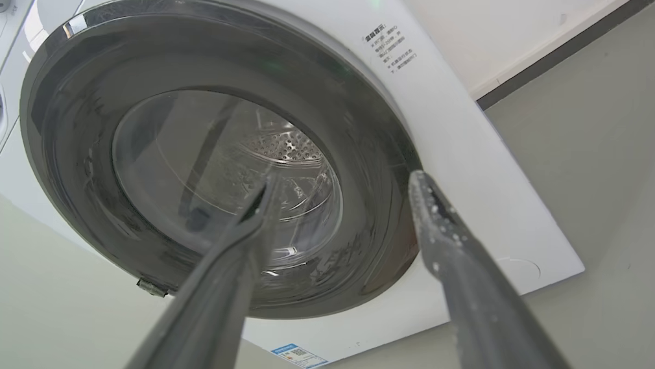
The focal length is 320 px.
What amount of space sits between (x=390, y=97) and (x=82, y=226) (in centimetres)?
46.3

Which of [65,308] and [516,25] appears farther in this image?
[65,308]

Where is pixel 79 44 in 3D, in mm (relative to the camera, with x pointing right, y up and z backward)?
(-234, 131, -295)

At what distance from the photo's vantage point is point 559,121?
0.703 meters

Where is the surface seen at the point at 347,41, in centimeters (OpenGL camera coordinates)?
(1.9, 13.8, -30.1)

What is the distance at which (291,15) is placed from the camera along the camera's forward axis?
0.942 ft

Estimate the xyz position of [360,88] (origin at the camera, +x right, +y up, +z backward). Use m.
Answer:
(0.030, 0.086, -0.281)

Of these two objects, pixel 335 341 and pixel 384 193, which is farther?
pixel 335 341

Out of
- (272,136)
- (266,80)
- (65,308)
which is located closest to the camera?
(266,80)

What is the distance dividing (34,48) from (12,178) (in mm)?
219

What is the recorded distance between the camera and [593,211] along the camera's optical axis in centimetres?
53.7

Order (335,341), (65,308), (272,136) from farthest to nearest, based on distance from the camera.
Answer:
(65,308)
(335,341)
(272,136)

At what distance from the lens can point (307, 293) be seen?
50.8 cm

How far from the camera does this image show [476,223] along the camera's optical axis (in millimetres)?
429

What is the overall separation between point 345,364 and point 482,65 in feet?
2.780

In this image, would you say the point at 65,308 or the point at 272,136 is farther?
the point at 65,308

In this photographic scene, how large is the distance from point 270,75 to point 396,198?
0.604ft

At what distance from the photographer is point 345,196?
39.3 centimetres

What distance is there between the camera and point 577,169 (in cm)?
60.6

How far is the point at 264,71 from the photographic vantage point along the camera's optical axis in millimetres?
294

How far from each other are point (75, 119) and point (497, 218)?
0.527m

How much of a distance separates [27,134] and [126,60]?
184mm

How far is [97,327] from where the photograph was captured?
1171 mm
